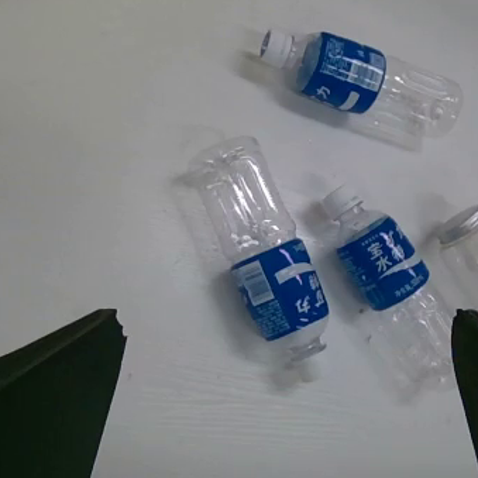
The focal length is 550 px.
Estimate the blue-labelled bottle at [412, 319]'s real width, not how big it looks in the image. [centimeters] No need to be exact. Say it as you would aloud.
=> six centimetres
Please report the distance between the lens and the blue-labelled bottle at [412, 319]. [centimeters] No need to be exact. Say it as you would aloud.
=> fifty-five centimetres
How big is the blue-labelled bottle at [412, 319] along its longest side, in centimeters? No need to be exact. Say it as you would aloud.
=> twenty-one centimetres
